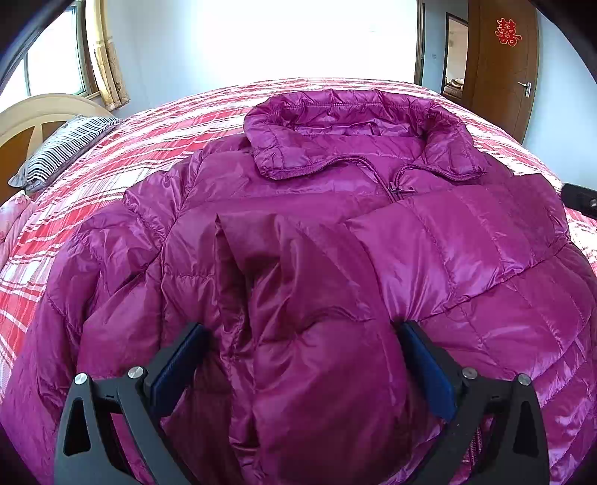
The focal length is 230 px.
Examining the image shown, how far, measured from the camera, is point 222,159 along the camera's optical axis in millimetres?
169

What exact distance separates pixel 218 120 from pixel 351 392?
0.46 meters

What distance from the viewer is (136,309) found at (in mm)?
92

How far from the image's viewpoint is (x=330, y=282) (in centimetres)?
8.6

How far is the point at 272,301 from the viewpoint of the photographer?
0.285 ft

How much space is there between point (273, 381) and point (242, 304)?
0.04m

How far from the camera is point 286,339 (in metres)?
0.08

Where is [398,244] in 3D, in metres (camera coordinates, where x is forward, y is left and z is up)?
(0.107, -0.048, 0.006)

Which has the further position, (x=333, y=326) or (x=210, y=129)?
(x=210, y=129)

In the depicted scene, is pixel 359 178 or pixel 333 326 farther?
pixel 359 178

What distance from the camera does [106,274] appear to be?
0.331 feet

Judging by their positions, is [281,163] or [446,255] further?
[281,163]

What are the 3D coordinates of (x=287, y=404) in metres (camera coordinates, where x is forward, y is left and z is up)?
(0.061, 0.004, -0.047)

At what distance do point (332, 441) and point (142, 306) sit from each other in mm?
104

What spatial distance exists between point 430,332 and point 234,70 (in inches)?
78.65

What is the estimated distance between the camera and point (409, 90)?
59.7 centimetres

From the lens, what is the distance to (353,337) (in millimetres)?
76

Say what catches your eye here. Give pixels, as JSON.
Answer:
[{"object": "wooden headboard", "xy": [22, 119]}, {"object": "striped pillow", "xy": [63, 149]}]
